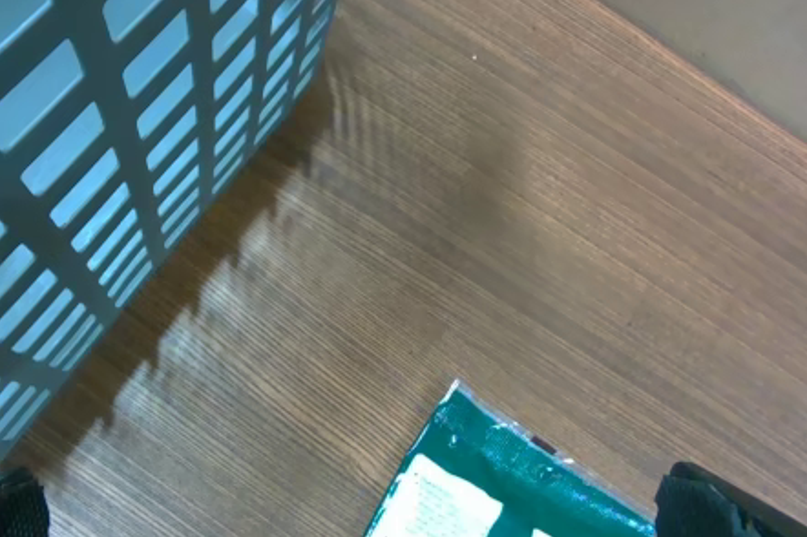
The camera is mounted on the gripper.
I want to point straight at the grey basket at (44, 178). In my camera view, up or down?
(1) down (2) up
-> 2
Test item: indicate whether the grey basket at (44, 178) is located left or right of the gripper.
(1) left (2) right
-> 1
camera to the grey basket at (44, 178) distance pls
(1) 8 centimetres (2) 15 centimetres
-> 2
